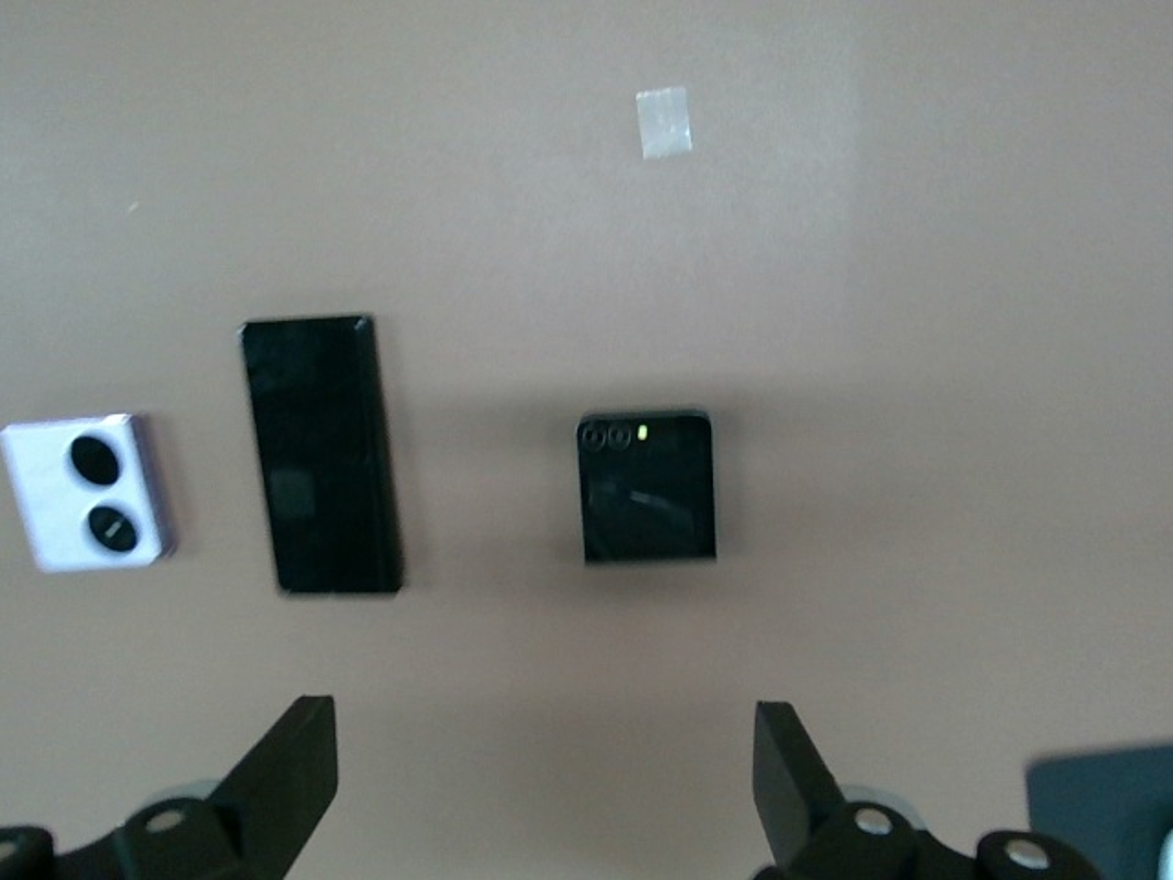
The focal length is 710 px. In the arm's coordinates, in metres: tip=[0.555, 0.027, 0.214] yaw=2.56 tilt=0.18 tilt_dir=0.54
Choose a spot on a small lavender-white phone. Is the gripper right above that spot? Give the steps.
Small lavender-white phone: at (88, 494)
Where the gripper would land: (603, 466)
Offset right in the image ≈ -0.287 m
Offset up in the image ≈ -0.015 m
Image right, in the arm's axes = (cos(yaw), sin(yaw)) = (cos(2.56), sin(2.56)) = (-0.836, 0.549)
Image up, in the arm's axes = (-sin(yaw), cos(yaw)) = (-0.549, -0.836)
Move = offset right × image right + offset up × image up = -0.287 × (-0.836, 0.549) + (-0.015) × (-0.549, -0.836) = (0.248, -0.145) m
New position = tip + move = (0.555, 0.027) + (0.248, -0.145) = (0.803, -0.118) m
Length of the move = √(0.248² + (-0.145)²) = 0.287 m
Lined up (within 0.02 m)? 0.287 ≥ 0.02, so no
